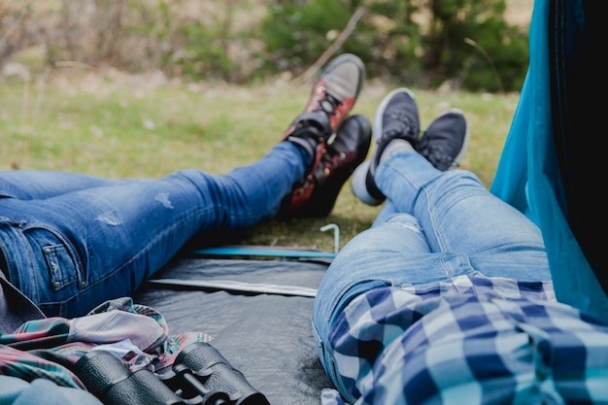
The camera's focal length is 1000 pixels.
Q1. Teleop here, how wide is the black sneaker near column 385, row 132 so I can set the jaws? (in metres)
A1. 0.093 metres wide.

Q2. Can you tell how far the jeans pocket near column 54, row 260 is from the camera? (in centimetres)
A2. The camera is 155.7 centimetres from the jeans pocket near column 54, row 260.

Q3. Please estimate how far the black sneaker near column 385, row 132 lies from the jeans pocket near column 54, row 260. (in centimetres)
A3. 83.8 centimetres or so.

